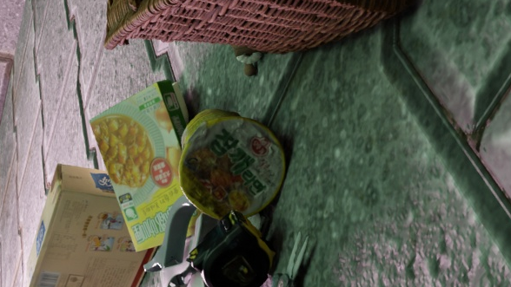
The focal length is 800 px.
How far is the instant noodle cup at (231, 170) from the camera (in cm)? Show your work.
Edge pixels: (219, 109), (219, 219)
True size ≈ 10.6 cm
Size in pixels = 219 - 109 = 110 px
Distance = focal length × true size / size in pixels = 800 × 10.6 / 110 = 77.1 cm
